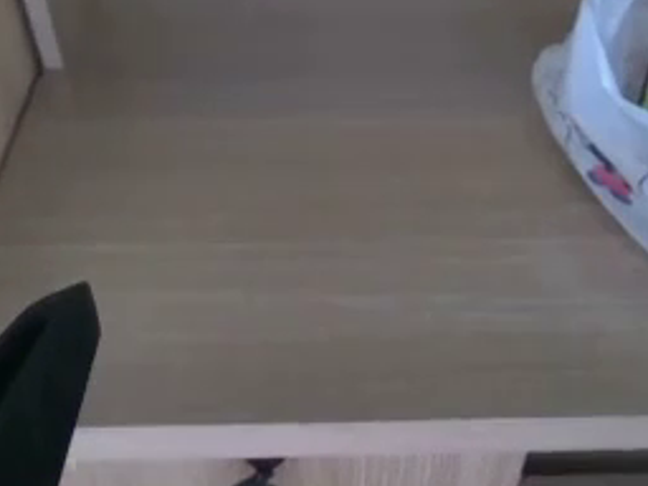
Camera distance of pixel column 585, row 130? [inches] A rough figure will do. 19 inches
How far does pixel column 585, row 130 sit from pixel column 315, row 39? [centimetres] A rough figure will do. 26 centimetres
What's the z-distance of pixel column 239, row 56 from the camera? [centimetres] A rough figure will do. 65 centimetres
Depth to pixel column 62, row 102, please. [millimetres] 609 millimetres
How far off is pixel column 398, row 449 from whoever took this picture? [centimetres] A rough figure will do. 42 centimetres
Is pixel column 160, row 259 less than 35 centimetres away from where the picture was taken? no
